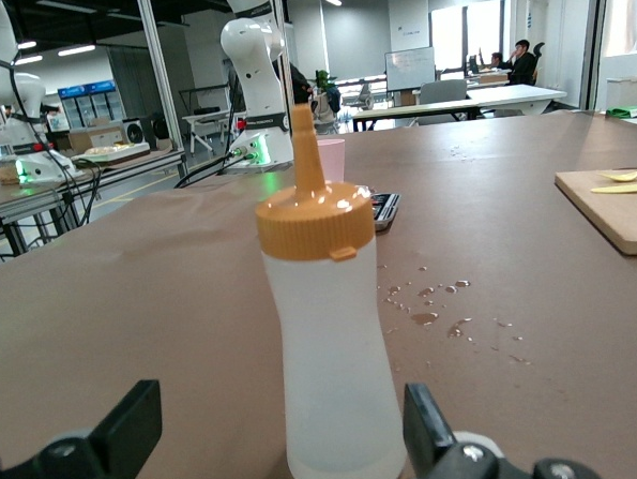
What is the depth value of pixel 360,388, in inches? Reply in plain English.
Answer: Measured from the camera, pixel 360,388 is 8.1 inches away.
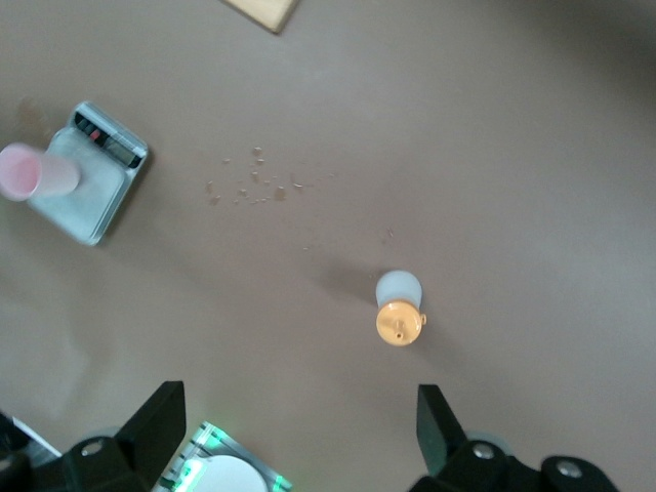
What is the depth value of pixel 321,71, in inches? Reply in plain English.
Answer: Measured from the camera, pixel 321,71 is 23.4 inches away.
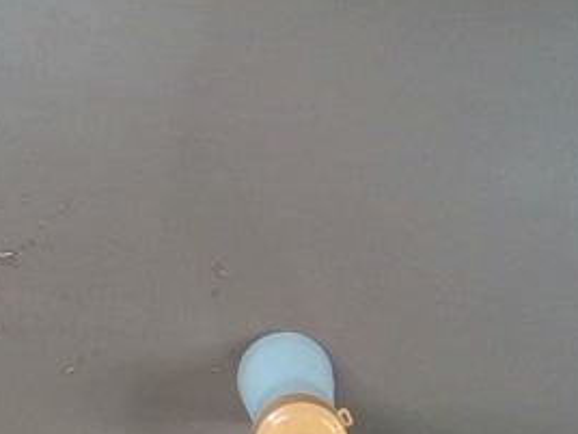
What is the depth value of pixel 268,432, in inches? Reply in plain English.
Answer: Measured from the camera, pixel 268,432 is 18.5 inches away.
